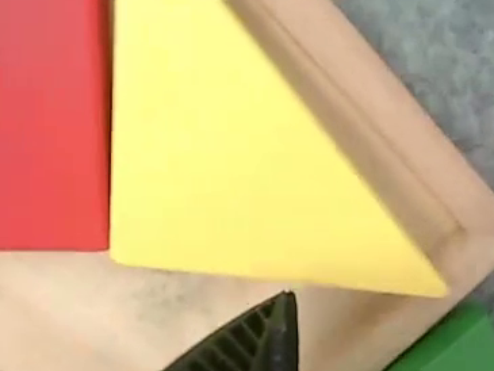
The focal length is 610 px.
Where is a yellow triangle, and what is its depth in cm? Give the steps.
Pixel: (232, 183)
Edges: (111, 228), (290, 88)
Size in pixels = √((290 - 111)² + (228 - 88)²) = 227 px
Actual size ≈ 4.7 cm
Depth = focal length × actual size / size in pixels = 610 × 4.7 / 227 = 12.6 cm
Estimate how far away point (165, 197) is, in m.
0.127
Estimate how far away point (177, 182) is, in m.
0.127
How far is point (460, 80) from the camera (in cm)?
13.8
